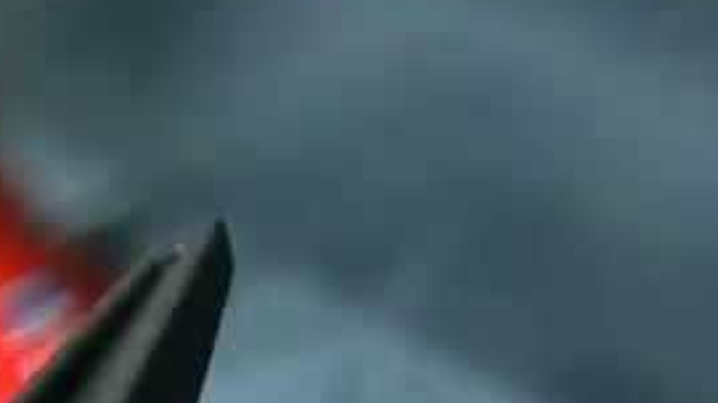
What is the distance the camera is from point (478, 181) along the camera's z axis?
298 mm

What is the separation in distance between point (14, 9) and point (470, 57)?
0.197 m

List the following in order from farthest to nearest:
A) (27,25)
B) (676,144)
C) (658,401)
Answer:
(27,25) > (676,144) > (658,401)

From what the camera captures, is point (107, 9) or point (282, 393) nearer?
point (282, 393)

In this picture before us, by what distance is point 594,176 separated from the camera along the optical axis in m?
0.292

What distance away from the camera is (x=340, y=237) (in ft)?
0.948

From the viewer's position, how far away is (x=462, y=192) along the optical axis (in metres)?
0.295

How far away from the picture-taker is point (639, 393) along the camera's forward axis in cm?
23.5

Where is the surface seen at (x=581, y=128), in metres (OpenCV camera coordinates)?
(0.081, -0.026, 0.307)

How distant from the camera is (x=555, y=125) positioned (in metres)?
0.310

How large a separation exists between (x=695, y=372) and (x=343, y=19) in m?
0.206

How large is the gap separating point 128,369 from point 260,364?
16.9cm

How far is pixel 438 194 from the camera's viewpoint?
29.6 cm

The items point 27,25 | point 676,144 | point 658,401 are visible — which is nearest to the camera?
point 658,401

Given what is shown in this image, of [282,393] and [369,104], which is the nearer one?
[282,393]

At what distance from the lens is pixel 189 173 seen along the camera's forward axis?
318 mm

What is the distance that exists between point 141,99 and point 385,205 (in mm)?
111

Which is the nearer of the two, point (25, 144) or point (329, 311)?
point (329, 311)

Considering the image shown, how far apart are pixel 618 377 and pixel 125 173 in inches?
7.30

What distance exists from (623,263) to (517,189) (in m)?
0.046

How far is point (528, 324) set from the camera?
0.842ft

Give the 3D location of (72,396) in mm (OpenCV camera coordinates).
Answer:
(-29, 20, 93)

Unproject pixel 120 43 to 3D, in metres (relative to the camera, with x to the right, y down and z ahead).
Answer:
(-0.093, -0.062, 0.374)
